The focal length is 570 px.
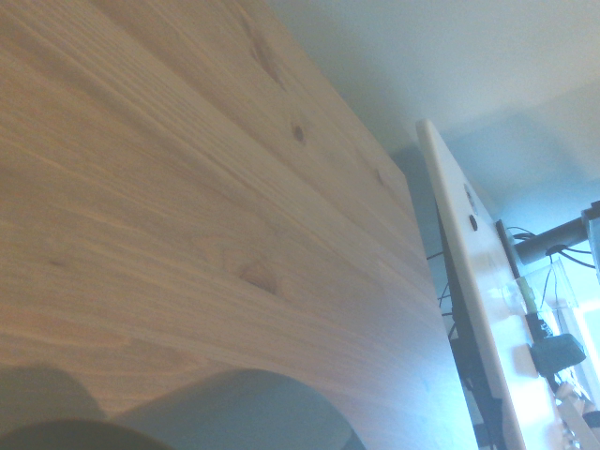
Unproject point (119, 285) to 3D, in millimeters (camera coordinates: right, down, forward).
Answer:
(-66, 20, 212)

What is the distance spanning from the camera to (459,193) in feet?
3.28

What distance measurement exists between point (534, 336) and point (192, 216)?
1.06 meters

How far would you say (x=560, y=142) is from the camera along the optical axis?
1115 millimetres

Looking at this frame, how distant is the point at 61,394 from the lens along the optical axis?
175 mm

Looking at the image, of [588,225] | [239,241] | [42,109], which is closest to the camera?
[42,109]

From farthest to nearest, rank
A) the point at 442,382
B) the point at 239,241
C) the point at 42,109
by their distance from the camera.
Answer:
the point at 442,382
the point at 239,241
the point at 42,109

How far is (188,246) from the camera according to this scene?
259 millimetres

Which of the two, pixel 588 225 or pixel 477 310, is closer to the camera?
pixel 477 310

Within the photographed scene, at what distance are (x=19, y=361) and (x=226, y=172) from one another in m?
0.17

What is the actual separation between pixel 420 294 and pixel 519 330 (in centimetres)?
56.0

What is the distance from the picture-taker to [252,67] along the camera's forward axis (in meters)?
0.40

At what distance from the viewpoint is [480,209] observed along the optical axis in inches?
46.48

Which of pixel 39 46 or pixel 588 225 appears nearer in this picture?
pixel 39 46

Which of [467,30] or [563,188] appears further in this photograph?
[563,188]

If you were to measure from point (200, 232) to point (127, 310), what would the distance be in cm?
6.8

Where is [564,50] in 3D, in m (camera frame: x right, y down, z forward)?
(0.421, -0.287, 0.901)

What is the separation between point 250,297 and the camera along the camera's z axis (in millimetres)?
290

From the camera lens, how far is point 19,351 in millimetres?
168

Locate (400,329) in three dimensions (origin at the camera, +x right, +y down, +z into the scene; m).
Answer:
(0.088, 0.083, 0.483)

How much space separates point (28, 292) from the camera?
0.18 meters

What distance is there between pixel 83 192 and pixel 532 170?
113.4cm

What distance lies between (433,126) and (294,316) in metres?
0.74
